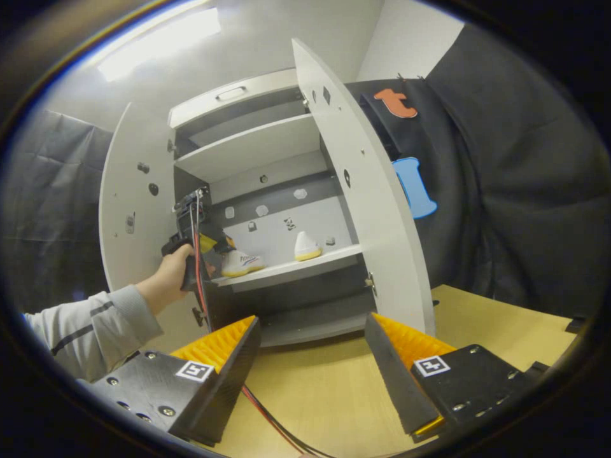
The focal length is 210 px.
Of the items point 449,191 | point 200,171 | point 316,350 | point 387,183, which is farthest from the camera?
point 449,191

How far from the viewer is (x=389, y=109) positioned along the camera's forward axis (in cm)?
84.5

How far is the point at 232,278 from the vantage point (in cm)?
46.6

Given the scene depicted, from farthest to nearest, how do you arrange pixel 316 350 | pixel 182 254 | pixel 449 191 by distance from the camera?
1. pixel 449 191
2. pixel 316 350
3. pixel 182 254

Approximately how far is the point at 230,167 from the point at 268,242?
0.367 m

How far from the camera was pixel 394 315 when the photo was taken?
29.9 centimetres

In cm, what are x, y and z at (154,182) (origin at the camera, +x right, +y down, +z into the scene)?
(-40.9, -14.4, 42.6)

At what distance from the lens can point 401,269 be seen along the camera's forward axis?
24.5cm

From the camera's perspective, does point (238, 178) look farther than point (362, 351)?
Yes

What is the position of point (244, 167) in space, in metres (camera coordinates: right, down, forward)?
(-0.249, -0.283, 0.764)

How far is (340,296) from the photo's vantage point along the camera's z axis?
0.669 meters

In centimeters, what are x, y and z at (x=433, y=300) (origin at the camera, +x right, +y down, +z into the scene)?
(52.0, 32.9, 66.3)

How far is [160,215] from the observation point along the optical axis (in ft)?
1.419

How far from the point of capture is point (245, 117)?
0.645 m

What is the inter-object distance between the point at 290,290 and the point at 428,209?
2.347 ft

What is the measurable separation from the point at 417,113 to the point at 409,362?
1.215 meters

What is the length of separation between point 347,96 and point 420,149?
2.581ft

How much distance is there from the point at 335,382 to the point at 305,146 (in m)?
0.859

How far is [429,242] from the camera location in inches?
31.50

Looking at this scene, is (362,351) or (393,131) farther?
(393,131)

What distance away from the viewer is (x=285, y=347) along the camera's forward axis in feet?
1.933

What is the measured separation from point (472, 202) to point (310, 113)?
0.878 m
